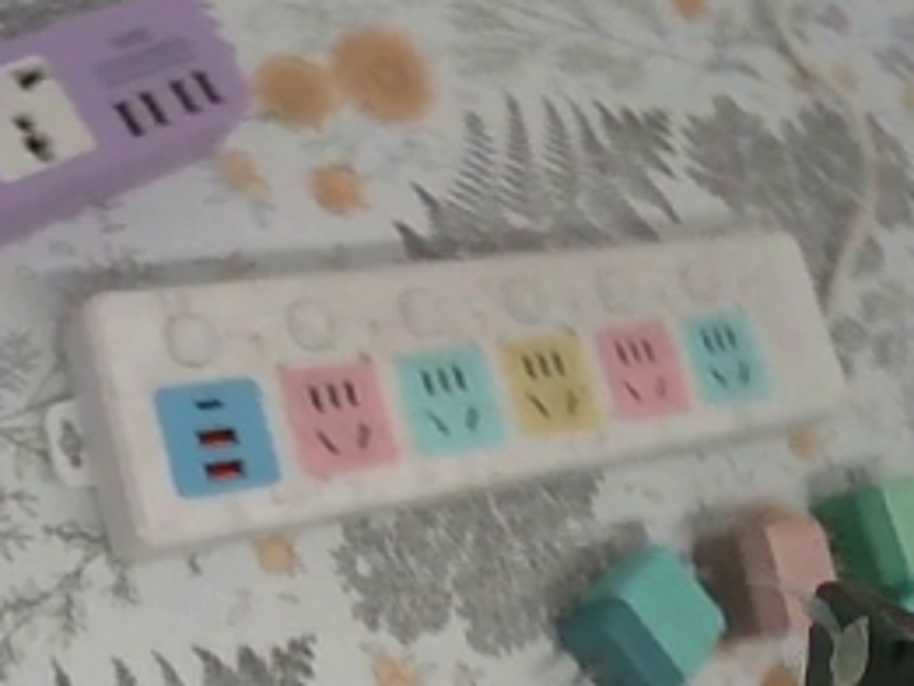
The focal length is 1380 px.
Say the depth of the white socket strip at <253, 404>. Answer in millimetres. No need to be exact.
417
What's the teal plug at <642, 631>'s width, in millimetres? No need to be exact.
49
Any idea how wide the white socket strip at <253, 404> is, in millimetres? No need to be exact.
77
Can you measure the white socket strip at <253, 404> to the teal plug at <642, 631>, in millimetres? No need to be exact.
156
